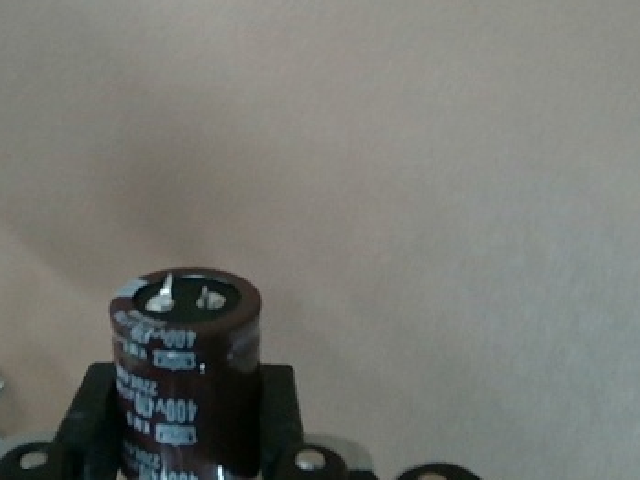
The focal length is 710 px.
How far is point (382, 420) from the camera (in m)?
0.212
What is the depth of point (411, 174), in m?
0.197
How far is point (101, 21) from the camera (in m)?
0.195
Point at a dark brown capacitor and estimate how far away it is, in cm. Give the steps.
Position in the image: (182, 398)
Opposite edges: (120, 401), (261, 401)
Apparent span = 261 - 120 = 141 px
True span ~ 2.8 cm
Distance = focal length * true span / apparent span = 710 * 2.8 / 141 = 14.1 cm
